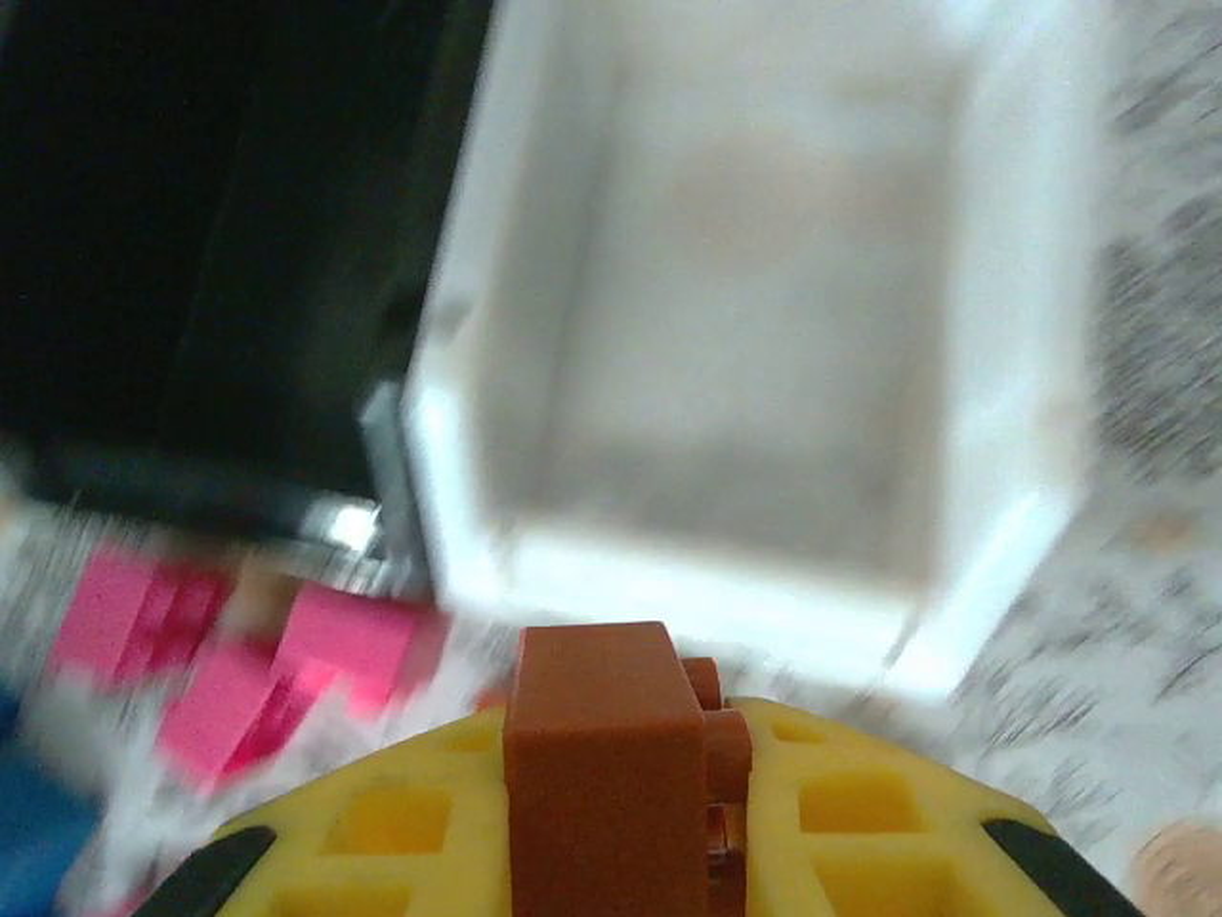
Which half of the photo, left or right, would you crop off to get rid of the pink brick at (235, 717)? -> Left.
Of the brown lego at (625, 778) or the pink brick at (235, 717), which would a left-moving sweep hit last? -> The pink brick.
